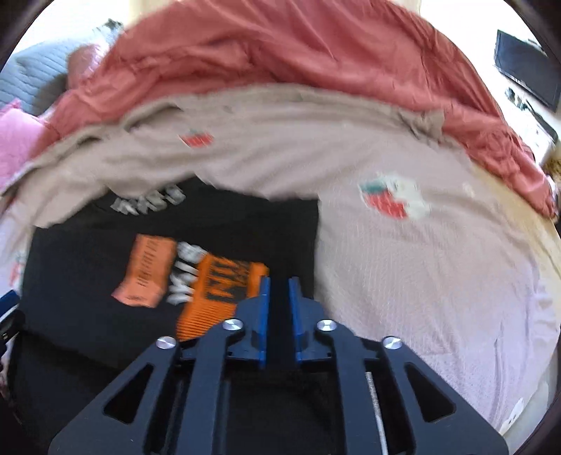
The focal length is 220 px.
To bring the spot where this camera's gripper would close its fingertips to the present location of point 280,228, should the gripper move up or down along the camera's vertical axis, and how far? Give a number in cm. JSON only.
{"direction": "up", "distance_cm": 3.8}

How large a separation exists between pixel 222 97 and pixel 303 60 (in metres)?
0.20

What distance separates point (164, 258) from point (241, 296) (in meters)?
0.08

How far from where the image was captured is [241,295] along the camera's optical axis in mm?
143

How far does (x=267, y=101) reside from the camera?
38.5cm

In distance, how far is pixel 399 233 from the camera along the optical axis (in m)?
0.20

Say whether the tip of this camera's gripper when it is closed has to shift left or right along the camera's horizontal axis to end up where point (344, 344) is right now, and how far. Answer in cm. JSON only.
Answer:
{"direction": "right", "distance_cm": 2.2}

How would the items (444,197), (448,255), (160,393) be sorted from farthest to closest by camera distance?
(444,197)
(448,255)
(160,393)

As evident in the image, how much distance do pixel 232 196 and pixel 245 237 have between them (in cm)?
5.6

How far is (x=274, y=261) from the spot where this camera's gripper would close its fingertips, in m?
0.04

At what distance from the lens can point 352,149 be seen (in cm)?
30.9

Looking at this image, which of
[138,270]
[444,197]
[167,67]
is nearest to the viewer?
[138,270]

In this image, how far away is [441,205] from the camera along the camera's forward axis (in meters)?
0.23

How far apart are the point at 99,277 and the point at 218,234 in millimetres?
129

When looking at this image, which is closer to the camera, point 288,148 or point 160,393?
point 160,393

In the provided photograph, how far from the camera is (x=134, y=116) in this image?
341 millimetres

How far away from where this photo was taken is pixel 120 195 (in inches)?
8.83

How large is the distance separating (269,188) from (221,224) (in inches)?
2.92

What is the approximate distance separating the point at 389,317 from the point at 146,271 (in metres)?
0.21

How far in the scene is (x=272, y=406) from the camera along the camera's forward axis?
4.18 inches

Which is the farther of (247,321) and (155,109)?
(155,109)

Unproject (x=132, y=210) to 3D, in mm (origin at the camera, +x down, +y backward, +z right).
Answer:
(-23, -205, -168)

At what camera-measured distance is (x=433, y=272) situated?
176 mm

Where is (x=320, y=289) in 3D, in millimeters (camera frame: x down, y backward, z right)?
(48, -166, 34)

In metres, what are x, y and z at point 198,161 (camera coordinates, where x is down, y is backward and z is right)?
(-0.095, -0.270, -0.110)

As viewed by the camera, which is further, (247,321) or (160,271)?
(160,271)

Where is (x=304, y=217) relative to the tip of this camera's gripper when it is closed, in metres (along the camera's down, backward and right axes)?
(-0.048, -0.068, 0.023)
